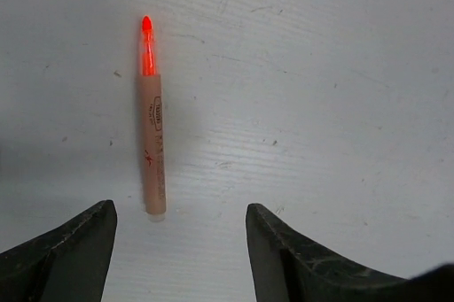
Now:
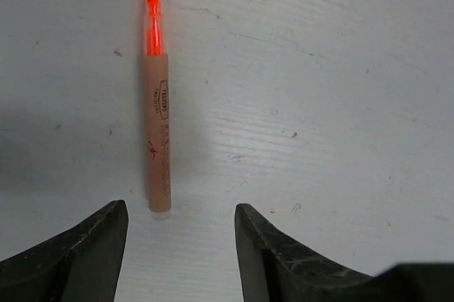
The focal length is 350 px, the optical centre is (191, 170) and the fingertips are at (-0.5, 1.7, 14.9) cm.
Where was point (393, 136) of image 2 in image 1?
[362, 143]
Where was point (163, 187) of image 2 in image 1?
[158, 191]
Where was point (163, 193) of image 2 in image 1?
[158, 197]
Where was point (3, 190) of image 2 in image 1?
[14, 197]
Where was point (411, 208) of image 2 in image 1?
[385, 208]
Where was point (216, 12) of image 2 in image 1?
[202, 38]
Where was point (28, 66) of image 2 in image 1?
[39, 87]
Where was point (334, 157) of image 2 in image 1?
[311, 162]
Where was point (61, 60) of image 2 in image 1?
[67, 81]
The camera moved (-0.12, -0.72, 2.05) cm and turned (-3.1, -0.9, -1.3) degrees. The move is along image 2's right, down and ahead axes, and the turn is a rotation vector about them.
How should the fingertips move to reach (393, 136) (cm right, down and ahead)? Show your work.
Same point in image 1: (362, 143)
Lens distortion: small
Without the rotation = (362, 143) rotated by (3.1, 0.9, 1.3) degrees = (371, 128)
Parallax in x = 371 - 393 = -22 px
Pixels from centre = 371 - 191 = 180 px
Depth = (focal length · move right - pixels from centre · move ahead) / parallax = (350 · (-0.12) - 180 · 2.05) / (-22) = (-42 - 369) / (-22) = -411 / (-22) = 18.7 cm
Right of the camera = (x - centre x) · depth / focal length = (393 - 191) · 18.7 / 350 = 10.8 cm
Down from the camera = (y - centre y) · depth / focal length = (136 - 170) · 18.7 / 350 = -1.8 cm
Offset = (right, down, depth) - fingertips = (10.8, -1.8, 18.7) - (-0.5, 1.7, 14.9) = (11.3, -3.5, 3.8) cm
Between the fingers? no
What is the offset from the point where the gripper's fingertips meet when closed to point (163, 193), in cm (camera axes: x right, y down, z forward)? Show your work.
Same point in image 1: (158, 197)
Lens distortion: small
Without the rotation = (158, 197) rotated by (3.1, 0.9, 1.3) degrees = (163, 177)
Parallax in y = 177 - 193 = -16 px
Pixels from centre = 177 - 170 = 7 px
Depth = (focal length · move down - pixels from centre · move ahead) / parallax = (350 · (-0.72) - 7 · 2.05) / (-16) = (-252 - 14.35) / (-16) = -266.35 / (-16) = 16.6 cm
Right of the camera = (x - centre x) · depth / focal length = (163 - 191) · 16.6 / 350 = -1.3 cm
Down from the camera = (y - centre y) · depth / focal length = (193 - 170) · 16.6 / 350 = 1.1 cm
Offset = (right, down, depth) - fingertips = (-1.3, 1.1, 16.6) - (-0.5, 1.7, 14.9) = (-0.8, -0.6, 1.7) cm
Between the fingers? maybe
